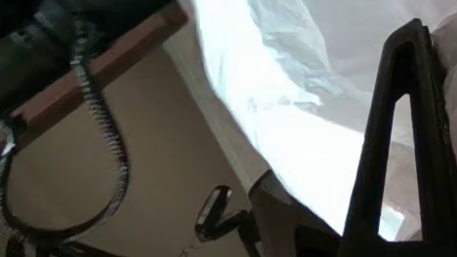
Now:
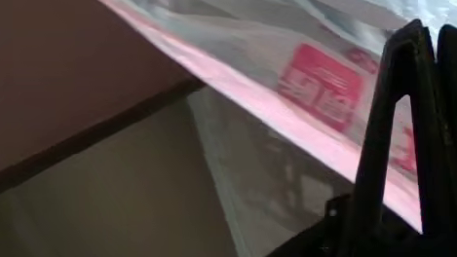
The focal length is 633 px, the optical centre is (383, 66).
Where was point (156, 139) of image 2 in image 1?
[142, 91]
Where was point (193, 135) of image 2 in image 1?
[176, 83]
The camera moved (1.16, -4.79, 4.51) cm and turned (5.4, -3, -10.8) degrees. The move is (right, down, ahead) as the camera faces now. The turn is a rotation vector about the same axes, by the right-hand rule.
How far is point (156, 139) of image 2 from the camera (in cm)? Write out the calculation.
Same point in image 1: (142, 91)
Lens distortion: small
Corrected for the turn = (142, 91) rotated by (-5.4, 3, 10.8) degrees = (172, 108)
Parallax in y = 108 - 139 = -31 px
Pixels from centre = 108 - 66 = 42 px
Depth = (focal length * move down - pixels from centre * move ahead) / parallax = (633 * (-4.79) - 42 * 4.51) / (-31) = (-3032.07 - 189.42) / (-31) = -3221.49 / (-31) = 103.9 cm
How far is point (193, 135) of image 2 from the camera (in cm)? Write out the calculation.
Same point in image 1: (176, 83)
Lens distortion: small
Corrected for the turn = (176, 83) rotated by (-5.4, 3, 10.8) degrees = (206, 106)
Parallax in y = 106 - 135 = -29 px
Pixels from centre = 106 - 66 = 40 px
Depth = (focal length * move down - pixels from centre * move ahead) / parallax = (633 * (-4.79) - 40 * 4.51) / (-29) = (-3032.07 - 180.4) / (-29) = -3212.47 / (-29) = 110.8 cm
